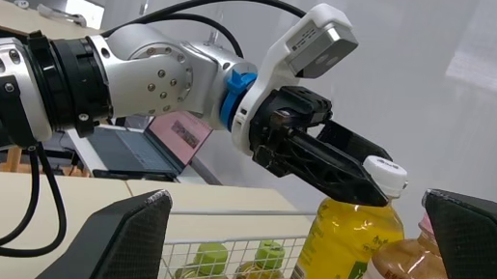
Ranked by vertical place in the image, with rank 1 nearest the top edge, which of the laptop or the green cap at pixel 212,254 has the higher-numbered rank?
the green cap
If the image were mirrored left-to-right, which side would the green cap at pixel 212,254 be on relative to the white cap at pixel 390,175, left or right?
right
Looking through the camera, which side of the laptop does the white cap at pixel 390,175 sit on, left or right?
right
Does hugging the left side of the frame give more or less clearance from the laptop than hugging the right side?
less
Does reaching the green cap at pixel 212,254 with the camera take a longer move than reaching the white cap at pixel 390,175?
yes
